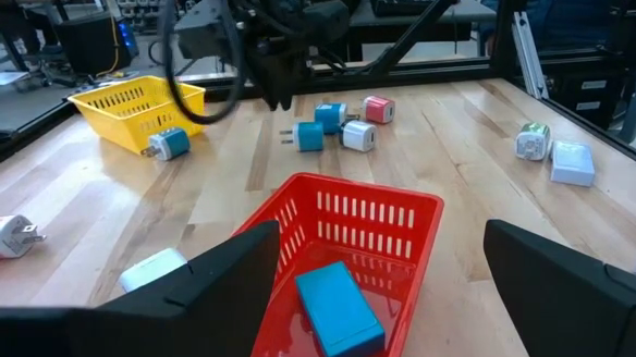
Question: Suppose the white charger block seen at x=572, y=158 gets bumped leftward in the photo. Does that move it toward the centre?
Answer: yes

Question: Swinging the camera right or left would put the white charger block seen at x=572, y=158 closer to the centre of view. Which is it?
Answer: right

